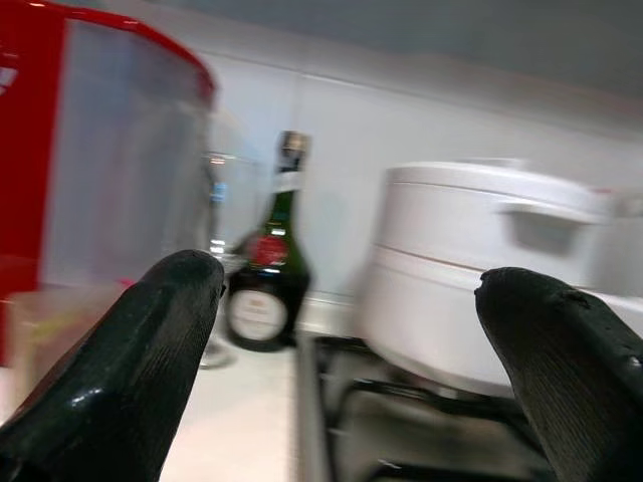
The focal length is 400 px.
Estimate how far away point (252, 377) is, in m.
0.39
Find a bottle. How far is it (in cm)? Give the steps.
Pixel: (268, 288)
Opposite edges: (251, 350), (307, 137)
Span in pixels = sqrt((307 - 251)^2 + (350 - 137)^2) = 220 px
Real span: about 24.8 cm
Distance = focal length * real span / span in pixels = 400 * 24.8 / 220 = 45.1 cm
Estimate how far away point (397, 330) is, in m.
0.34
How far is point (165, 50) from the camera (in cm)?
33.0
